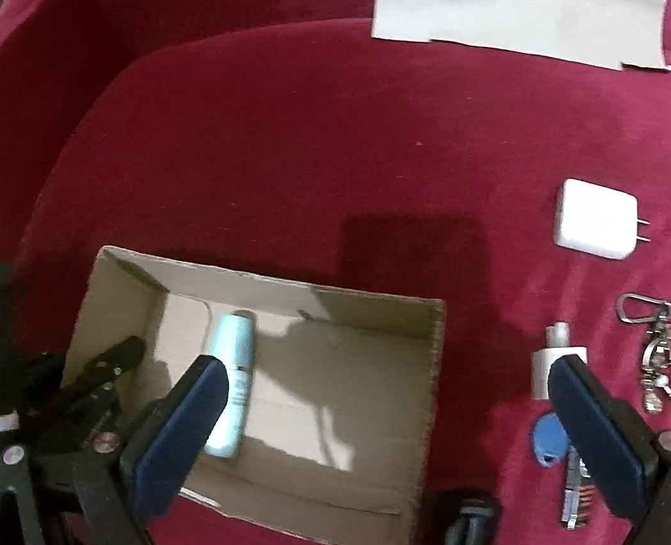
closer: the point at (525, 200) or the point at (223, 8): point at (525, 200)
depth at the point at (572, 302) (centimeters): 21.4
the point at (577, 160) camera depth (centimeters): 24.1
d_depth(the point at (309, 51), the point at (285, 354)) (centimeters): 10.0
the point at (572, 302) distance from the point at (525, 200) (centimeters): 7.7
the point at (379, 12) observed depth (centimeters): 31.2
